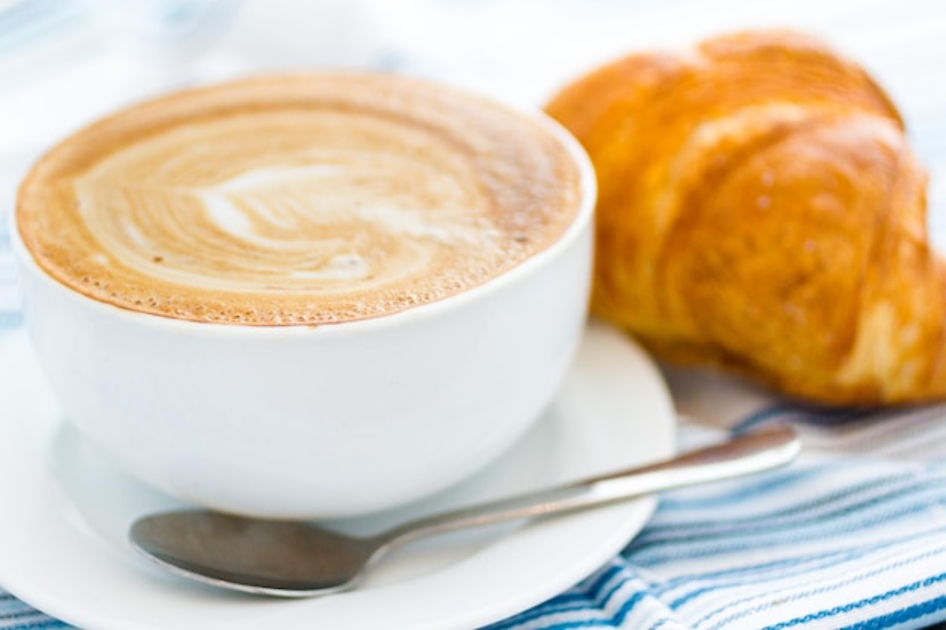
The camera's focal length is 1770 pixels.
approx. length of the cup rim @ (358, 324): 108 mm
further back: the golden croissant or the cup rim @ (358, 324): the golden croissant
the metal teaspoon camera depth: 335 mm
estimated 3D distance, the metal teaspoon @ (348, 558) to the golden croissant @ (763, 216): 119 mm
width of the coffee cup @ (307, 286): 107 mm
